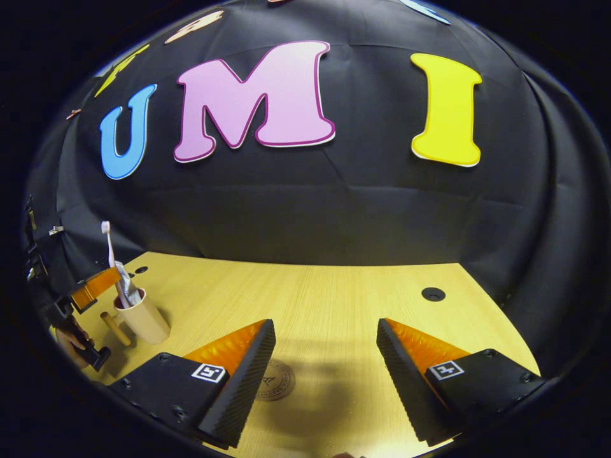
### between the spot at [271, 384] and the spot at [300, 220] which is further from camera
The spot at [300, 220].

### How far apart are the coaster @ [276, 380] and the spot at [271, 384] in real space, point to point, in centimetres? Roughly is fine.
1 cm.

### Distance of the spot at [303, 291] from the lens, in centimetres? Roughly is fine.
42 cm.

### Report the depth value at the spot at [382, 93]. Measure in centimetres. Roughly is fine.
29 cm.

### distance the spot at [300, 220] and the spot at [144, 204]
Measure in centimetres. Roughly is fine.
52 cm.

### Which of these is closer to the viewer: the spot at [273, 159] or the coaster @ [276, 380]?
The coaster @ [276, 380].

### The spot at [382, 93] from the spot at [303, 291], distance, in centimetres? Roughly is fine.
49 cm.

